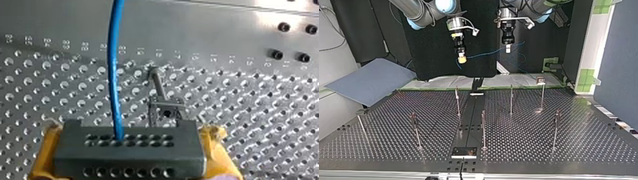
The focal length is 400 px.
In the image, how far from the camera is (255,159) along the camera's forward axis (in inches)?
20.00

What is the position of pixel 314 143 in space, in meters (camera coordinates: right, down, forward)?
(0.189, 0.066, 0.505)

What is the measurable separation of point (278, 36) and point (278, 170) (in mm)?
169

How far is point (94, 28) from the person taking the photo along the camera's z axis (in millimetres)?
447

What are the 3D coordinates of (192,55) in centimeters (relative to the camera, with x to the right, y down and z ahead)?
(3.7, -3.9, 46.3)

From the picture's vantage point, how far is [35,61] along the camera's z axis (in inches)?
17.79

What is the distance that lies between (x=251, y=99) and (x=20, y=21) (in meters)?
0.277

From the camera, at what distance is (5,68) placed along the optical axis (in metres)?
0.452

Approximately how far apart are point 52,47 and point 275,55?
0.251 m

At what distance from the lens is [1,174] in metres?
0.489

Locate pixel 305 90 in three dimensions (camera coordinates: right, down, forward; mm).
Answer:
(169, 1, 484)

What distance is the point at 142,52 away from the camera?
458 mm

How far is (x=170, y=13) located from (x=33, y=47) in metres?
0.156

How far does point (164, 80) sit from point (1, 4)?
19.7cm

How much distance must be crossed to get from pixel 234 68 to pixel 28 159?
0.271 meters

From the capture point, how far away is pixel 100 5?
1.446 ft

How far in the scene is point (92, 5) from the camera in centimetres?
44.0

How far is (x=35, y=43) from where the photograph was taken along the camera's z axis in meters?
0.447
